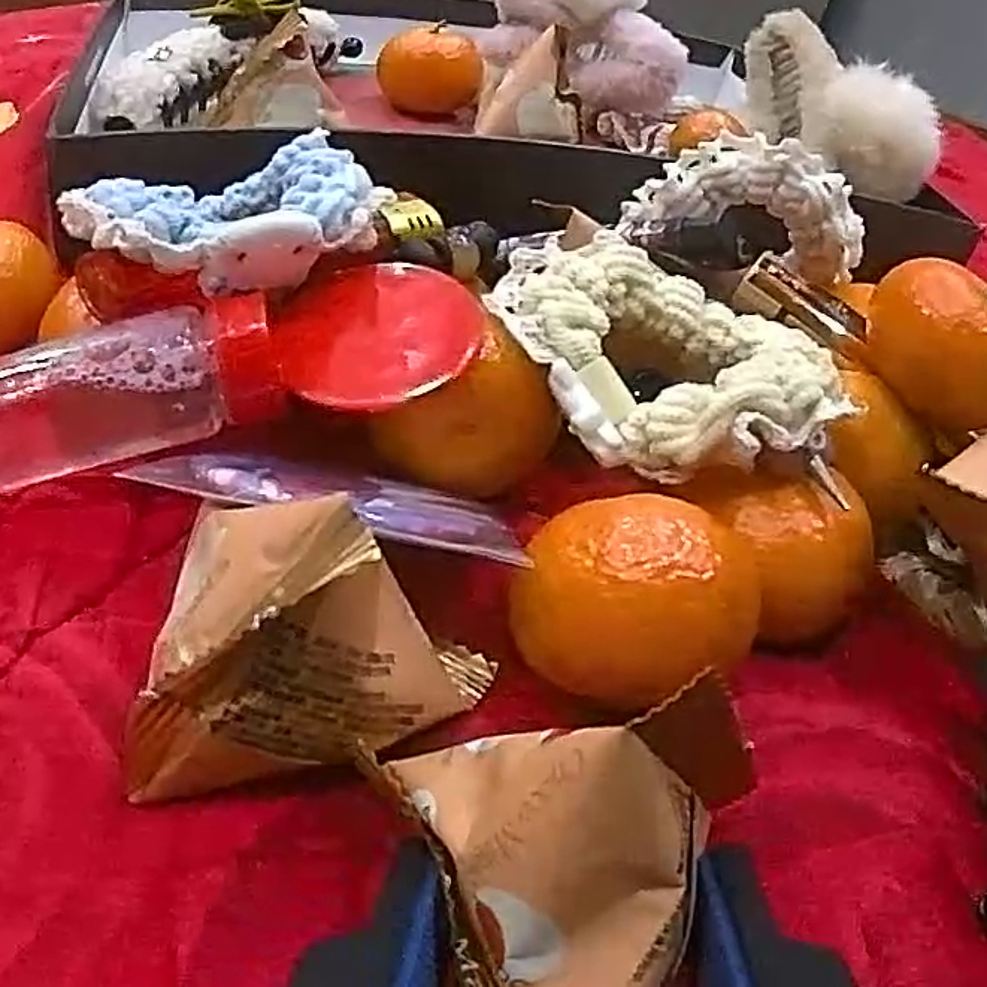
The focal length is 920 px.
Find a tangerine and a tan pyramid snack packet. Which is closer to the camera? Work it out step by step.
Tangerine: at (635, 598), depth ≈ 13.5 cm
Tan pyramid snack packet: at (294, 651), depth ≈ 11.2 cm
Comparison: 11.2 < 13.5
Closer: tan pyramid snack packet
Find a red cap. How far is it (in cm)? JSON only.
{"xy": [236, 321], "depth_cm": 14.4}
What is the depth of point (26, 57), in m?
0.318
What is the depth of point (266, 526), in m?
0.114
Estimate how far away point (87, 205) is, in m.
0.134
